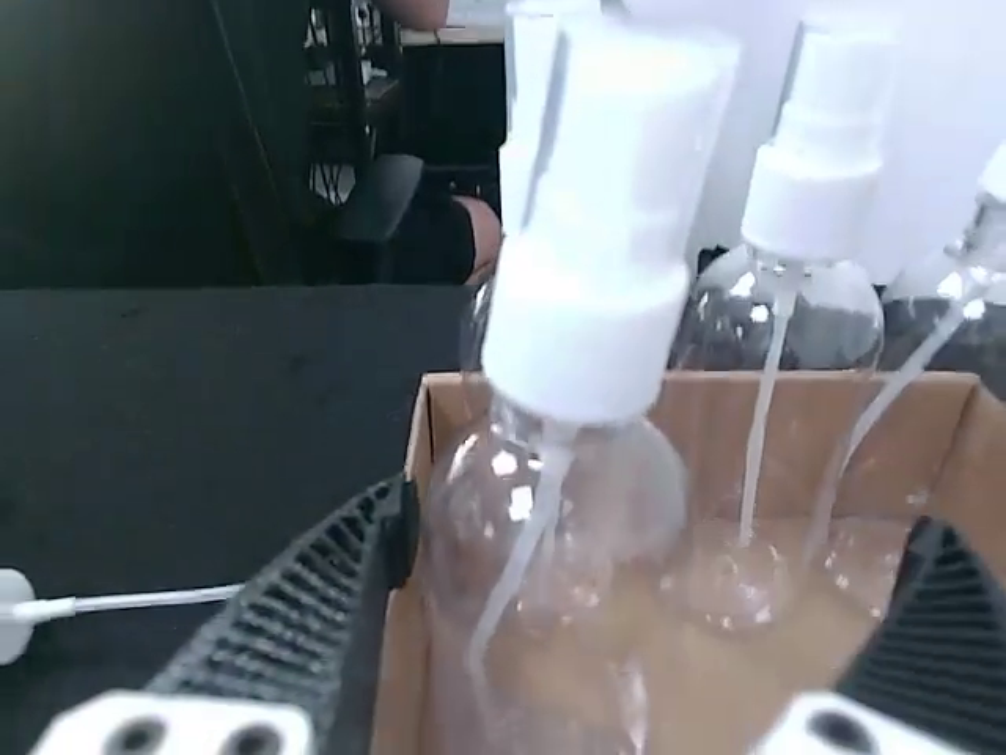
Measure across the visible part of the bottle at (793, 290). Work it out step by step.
Real span ≈ 13.5 cm
Edge pixels: (699, 619), (868, 32)
Span in the image = √((868 − 699)² + (619 − 32)²) = 611 px
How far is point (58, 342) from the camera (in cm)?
28.4
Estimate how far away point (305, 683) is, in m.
0.083
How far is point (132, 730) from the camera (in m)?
0.073
